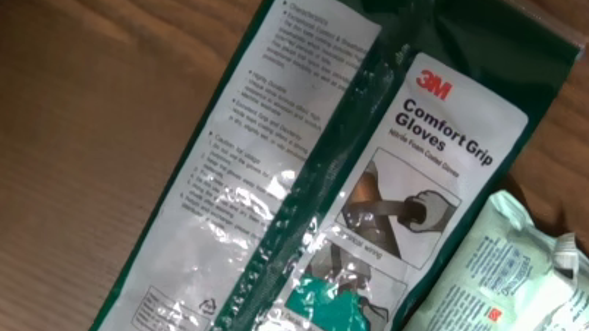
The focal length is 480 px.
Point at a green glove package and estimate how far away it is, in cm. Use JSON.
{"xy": [396, 73], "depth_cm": 21.1}
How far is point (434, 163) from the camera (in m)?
0.214
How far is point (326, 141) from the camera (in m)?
0.214
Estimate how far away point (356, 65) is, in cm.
21.2
